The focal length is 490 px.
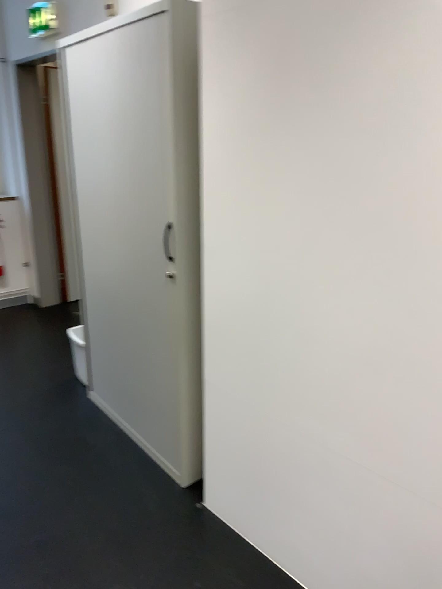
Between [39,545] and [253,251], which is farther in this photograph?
[39,545]

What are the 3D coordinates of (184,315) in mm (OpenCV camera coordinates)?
(-141, 107, 1922)

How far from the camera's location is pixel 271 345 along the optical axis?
1.55 meters

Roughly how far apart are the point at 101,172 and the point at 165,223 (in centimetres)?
51

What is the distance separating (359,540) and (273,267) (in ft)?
2.76

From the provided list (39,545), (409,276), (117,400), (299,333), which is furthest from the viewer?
(117,400)

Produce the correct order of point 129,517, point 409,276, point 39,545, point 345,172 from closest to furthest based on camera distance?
point 409,276
point 345,172
point 39,545
point 129,517

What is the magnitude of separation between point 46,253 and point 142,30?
2.85 meters

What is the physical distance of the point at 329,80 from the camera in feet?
4.00

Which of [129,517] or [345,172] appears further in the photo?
[129,517]

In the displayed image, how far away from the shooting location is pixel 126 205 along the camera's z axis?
2023mm

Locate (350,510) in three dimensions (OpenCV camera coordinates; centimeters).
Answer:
(38, 65, 144)

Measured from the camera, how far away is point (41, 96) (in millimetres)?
4008

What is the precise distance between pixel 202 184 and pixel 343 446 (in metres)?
0.93

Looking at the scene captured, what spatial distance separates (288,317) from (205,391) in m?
0.56

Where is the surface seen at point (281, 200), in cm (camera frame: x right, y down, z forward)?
(18, -25, 141)

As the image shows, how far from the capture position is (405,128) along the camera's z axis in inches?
43.3

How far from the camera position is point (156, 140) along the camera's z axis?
1.80 meters

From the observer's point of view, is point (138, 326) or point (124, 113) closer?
point (124, 113)

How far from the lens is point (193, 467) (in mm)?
2074

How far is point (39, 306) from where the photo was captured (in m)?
4.36

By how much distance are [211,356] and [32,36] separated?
2.83 m

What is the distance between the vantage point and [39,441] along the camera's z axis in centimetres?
244
